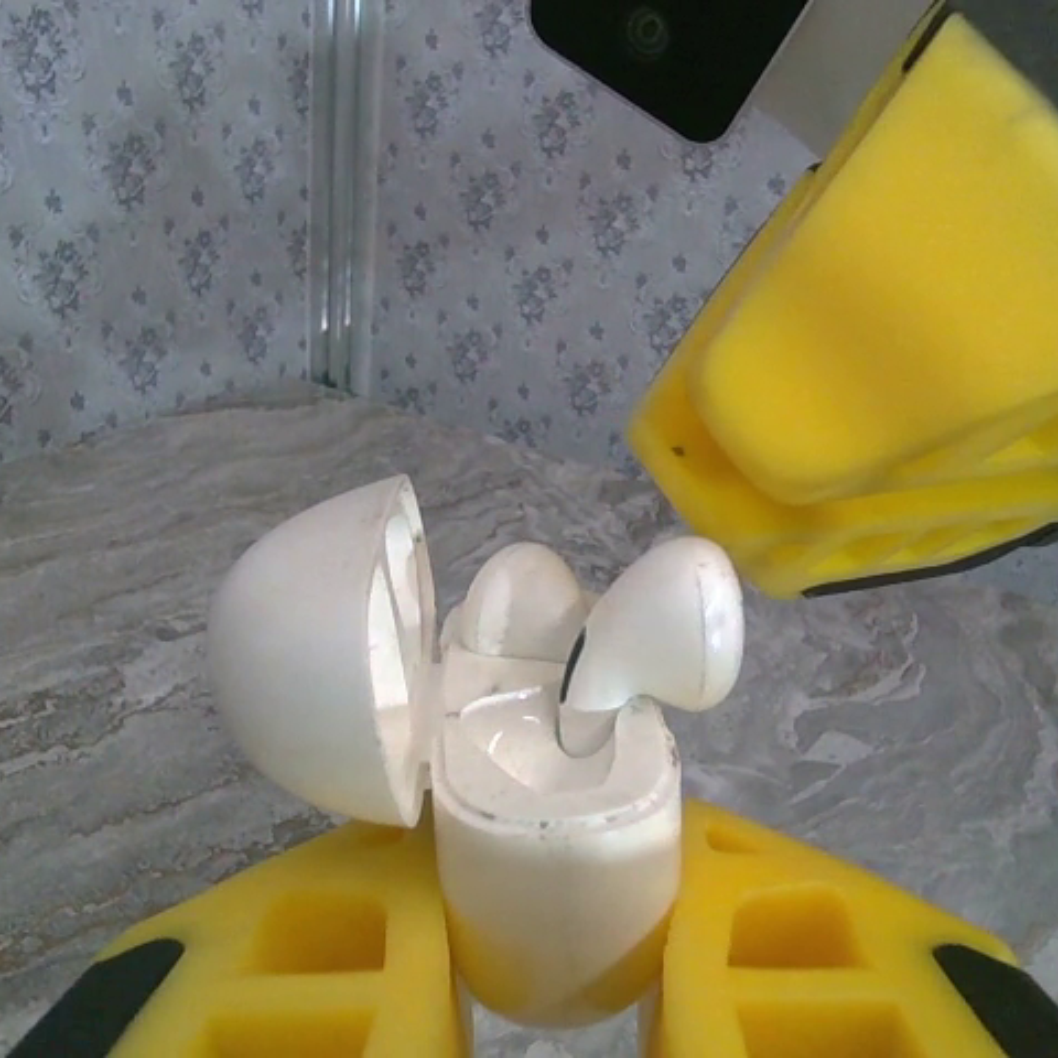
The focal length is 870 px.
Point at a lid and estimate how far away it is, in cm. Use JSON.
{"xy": [322, 616], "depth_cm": 5.9}
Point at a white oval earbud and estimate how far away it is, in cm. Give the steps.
Pixel: (660, 638)
Opposite edges: (567, 671), (742, 604)
Apparent size = sqrt((742 - 567)**2 + (671 - 604)**2) = 187 px
Real size ~ 1.4 cm
Distance = focal length * real size / apparent size = 870 * 1.4 / 187 = 6.5 cm
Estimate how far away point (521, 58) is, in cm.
63.9
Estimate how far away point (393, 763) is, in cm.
6.1
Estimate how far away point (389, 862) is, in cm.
6.8
